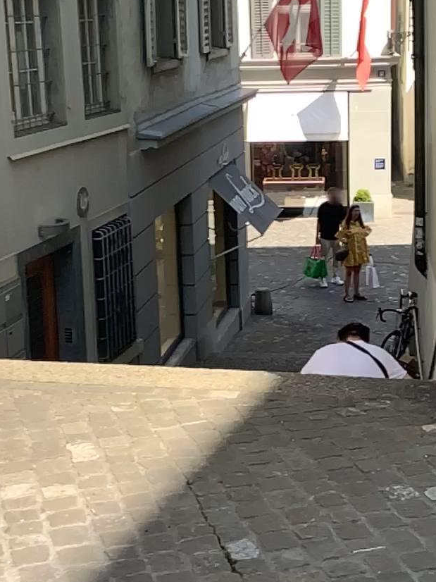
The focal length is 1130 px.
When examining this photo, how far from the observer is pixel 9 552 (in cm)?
297

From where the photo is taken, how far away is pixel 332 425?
155 inches

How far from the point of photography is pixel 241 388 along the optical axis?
4405 mm

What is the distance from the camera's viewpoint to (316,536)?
303cm

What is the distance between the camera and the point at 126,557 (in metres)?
2.93
